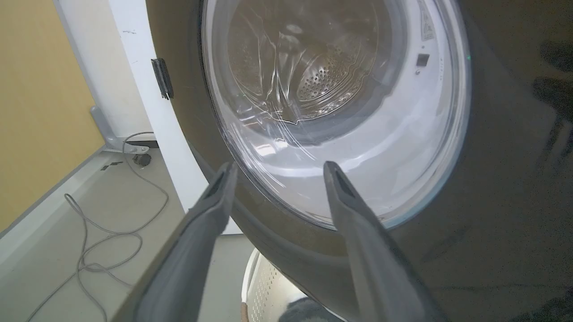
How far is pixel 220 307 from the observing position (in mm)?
495

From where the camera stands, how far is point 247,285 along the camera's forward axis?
1.219 ft

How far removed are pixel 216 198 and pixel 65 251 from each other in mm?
871

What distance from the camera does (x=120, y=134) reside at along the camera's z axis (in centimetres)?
101.8

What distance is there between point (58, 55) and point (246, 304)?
102.2cm

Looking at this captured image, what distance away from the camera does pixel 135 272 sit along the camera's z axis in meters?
0.57

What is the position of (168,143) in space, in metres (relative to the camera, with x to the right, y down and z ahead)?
(-0.235, -0.024, 0.446)

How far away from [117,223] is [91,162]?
0.41 m

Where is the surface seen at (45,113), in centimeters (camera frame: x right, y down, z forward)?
(-81.0, -14.3, 70.3)

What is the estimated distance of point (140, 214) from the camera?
73.3 cm

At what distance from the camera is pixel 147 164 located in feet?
3.19

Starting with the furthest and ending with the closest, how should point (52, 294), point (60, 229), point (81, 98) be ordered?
point (81, 98)
point (60, 229)
point (52, 294)

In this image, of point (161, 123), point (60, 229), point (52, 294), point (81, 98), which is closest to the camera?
point (161, 123)

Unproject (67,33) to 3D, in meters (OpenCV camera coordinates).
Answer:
(-0.790, -0.447, 0.750)

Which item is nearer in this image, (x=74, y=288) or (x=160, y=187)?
(x=74, y=288)

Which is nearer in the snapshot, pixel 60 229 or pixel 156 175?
pixel 60 229

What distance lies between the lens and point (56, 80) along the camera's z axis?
0.73 metres

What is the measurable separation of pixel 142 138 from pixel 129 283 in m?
0.69

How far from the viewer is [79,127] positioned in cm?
83.5

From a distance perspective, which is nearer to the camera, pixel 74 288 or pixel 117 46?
pixel 74 288

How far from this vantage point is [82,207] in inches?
30.32

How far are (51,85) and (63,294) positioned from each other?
2.215 feet

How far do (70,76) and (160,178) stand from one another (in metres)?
0.50
